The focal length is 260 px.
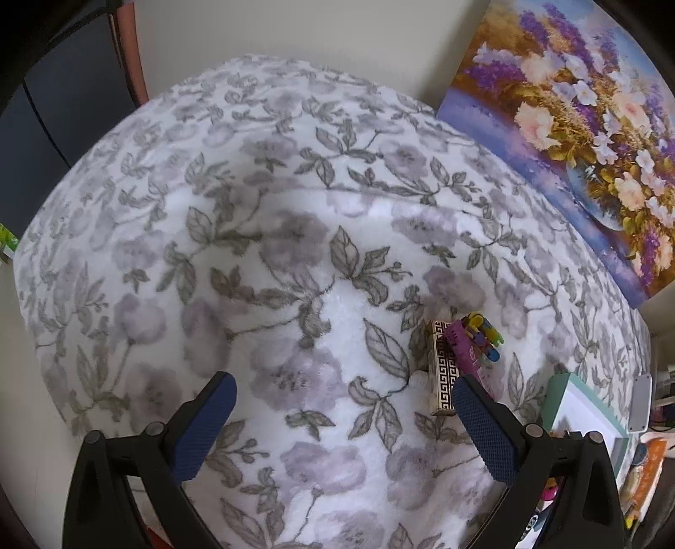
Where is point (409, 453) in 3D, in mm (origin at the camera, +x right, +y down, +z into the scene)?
(54, 125, 177)

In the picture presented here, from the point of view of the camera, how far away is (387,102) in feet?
1.080

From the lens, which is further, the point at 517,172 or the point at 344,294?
the point at 517,172

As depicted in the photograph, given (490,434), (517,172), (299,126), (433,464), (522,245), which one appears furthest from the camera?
(517,172)

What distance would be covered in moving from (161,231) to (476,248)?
1.071 ft

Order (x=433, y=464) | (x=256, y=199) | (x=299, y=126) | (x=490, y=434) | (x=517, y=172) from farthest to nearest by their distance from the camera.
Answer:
(x=517, y=172), (x=299, y=126), (x=256, y=199), (x=433, y=464), (x=490, y=434)

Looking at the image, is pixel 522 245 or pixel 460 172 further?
pixel 460 172

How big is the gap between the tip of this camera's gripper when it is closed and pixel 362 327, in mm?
78

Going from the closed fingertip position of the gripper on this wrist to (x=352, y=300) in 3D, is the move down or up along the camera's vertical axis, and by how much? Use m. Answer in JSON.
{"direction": "up", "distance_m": 0.032}

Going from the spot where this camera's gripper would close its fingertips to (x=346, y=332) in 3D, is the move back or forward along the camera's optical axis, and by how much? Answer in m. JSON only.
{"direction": "forward", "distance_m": 0.073}

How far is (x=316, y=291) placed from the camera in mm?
211

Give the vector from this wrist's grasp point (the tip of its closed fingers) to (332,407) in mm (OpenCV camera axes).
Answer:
(-7, 48, 52)

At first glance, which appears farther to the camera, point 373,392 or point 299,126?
point 299,126

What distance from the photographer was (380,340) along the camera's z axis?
0.672ft

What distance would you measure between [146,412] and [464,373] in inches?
10.24

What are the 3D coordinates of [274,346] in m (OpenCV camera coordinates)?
(-0.052, 0.038, 0.192)

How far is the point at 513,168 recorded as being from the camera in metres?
0.319

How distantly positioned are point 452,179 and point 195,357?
33.8cm

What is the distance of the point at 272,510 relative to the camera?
14.7cm

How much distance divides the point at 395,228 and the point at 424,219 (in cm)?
3.4

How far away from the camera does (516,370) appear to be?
21.0 cm

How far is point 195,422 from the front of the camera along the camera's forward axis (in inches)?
2.75

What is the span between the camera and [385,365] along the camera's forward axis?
19.9 cm

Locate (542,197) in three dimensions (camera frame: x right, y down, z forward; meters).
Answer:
(0.331, -0.164, 0.311)

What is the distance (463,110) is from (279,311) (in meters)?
0.404

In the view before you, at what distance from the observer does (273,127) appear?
0.903ft

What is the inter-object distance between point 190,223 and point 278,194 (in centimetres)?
9.2
